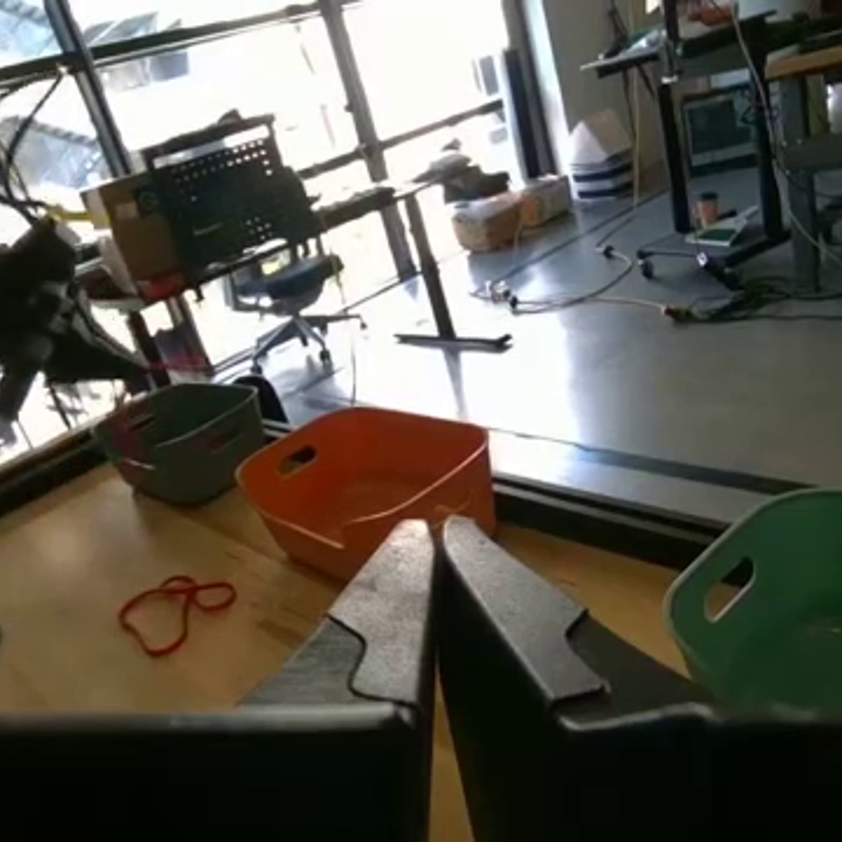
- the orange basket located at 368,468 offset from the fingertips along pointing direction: 14.9 inches
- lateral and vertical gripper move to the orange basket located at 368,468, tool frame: left: 0.5 inches and down: 6.1 inches
